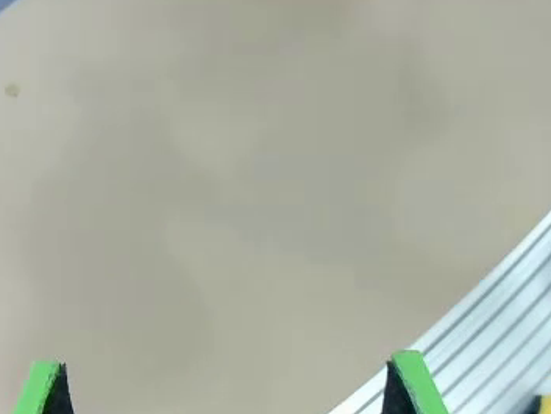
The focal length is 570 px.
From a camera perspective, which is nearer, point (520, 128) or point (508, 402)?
point (520, 128)

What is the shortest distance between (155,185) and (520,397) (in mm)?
554

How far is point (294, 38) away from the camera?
24.32 inches

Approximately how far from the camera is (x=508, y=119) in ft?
2.007

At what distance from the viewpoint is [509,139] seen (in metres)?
0.608

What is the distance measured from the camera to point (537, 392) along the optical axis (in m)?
0.697

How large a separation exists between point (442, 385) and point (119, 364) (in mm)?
413

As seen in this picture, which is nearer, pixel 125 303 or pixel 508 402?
pixel 125 303

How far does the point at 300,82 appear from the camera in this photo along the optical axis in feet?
1.999

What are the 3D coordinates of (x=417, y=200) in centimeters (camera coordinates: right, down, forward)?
(15.2, -0.7, 59.2)

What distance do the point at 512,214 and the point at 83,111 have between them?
0.488 meters

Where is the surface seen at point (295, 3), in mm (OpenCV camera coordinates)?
(26, -234, 626)

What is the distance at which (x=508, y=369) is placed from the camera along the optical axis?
70.3 cm

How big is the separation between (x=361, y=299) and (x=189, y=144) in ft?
0.792

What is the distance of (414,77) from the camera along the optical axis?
2.019 feet

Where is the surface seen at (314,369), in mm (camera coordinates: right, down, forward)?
(41, 164, 558)

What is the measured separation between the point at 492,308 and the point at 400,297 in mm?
221

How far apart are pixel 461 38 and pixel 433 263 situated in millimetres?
266

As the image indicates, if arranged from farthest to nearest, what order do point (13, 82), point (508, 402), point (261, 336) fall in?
point (508, 402) > point (13, 82) > point (261, 336)

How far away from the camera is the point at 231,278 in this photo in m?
0.571

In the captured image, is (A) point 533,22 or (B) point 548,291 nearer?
(A) point 533,22

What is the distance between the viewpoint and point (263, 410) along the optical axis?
548 millimetres

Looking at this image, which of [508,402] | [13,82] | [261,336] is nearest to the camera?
[261,336]
